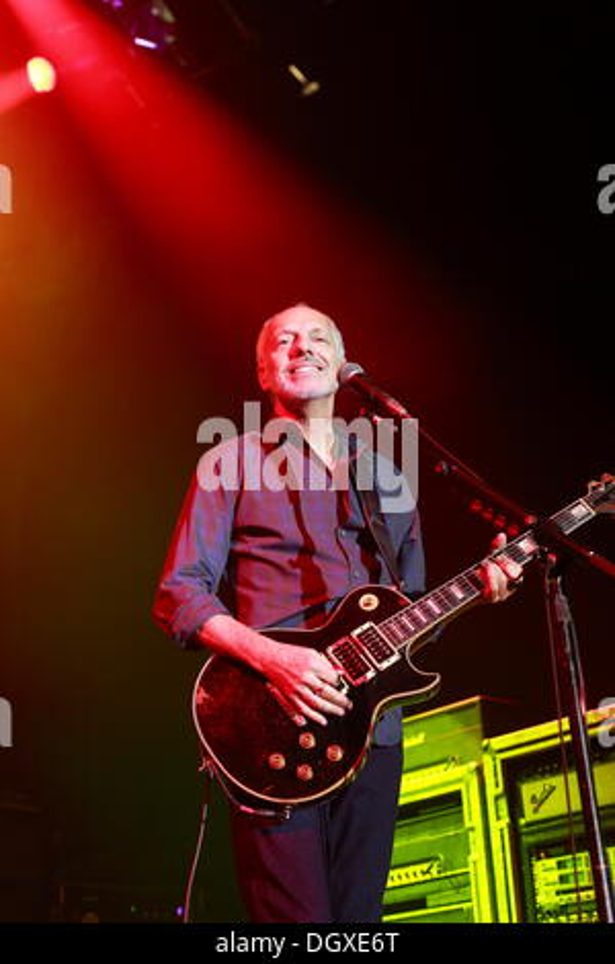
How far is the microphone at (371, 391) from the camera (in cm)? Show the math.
Opposite edges: (341, 366), (409, 419)
True size across the view ≈ 24.8 cm
Size in pixels = √((409 − 341)² + (419 − 366)²) = 86 px
Focal length ≈ 970 px
Depth = focal length × true size ÷ size in pixels = 970 × 24.8 ÷ 86 = 279.7 cm
